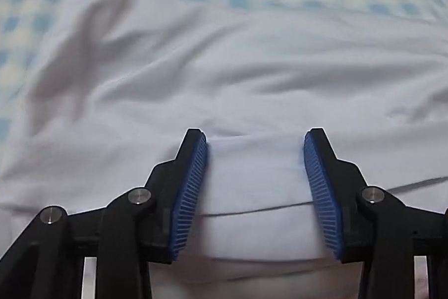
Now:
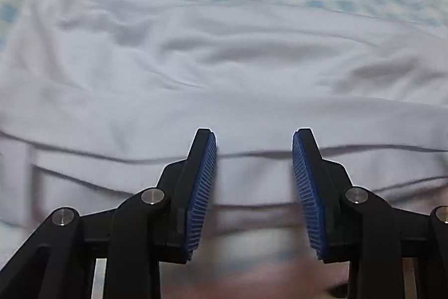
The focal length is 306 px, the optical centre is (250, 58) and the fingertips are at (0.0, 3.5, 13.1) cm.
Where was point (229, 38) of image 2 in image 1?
[294, 51]
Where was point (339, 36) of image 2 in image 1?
[411, 48]
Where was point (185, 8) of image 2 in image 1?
[239, 16]
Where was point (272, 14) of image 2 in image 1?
[337, 22]
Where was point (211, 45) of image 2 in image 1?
[275, 59]
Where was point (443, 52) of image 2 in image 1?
out of view
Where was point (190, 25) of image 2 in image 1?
[248, 35]
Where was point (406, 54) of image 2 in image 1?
out of view
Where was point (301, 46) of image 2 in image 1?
[372, 61]
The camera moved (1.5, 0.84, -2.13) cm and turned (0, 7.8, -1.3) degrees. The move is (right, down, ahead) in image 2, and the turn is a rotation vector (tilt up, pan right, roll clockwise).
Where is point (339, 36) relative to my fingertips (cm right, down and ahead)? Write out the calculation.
Same point in image 1: (411, 48)
Lens distortion: too large to triangulate
Depth by eye ~ 18.5 cm
Right of the camera = (x - centre x) * depth / focal length = (339 - 250) * 18.5 / 306 = 5.4 cm
Down from the camera = (y - centre y) * depth / focal length = (36 - 58) * 18.5 / 306 = -1.3 cm
From the fingertips = (right, down, depth) - fingertips = (5.4, -1.3, 18.5) - (0.0, 3.5, 13.1) = (5.4, -4.8, 5.4) cm
Between the fingers? no
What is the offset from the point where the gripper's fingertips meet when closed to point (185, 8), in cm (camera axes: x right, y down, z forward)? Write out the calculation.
Same point in image 1: (239, 16)
Lens distortion: too large to triangulate
Depth by eye ~ 18.0 cm
Right of the camera ~ -4.0 cm
Down from the camera ~ -3.0 cm
From the fingertips = (right, down, depth) - fingertips = (-4.0, -3.0, 18.0) - (0.0, 3.5, 13.1) = (-4.0, -6.5, 4.9) cm
Between the fingers? no
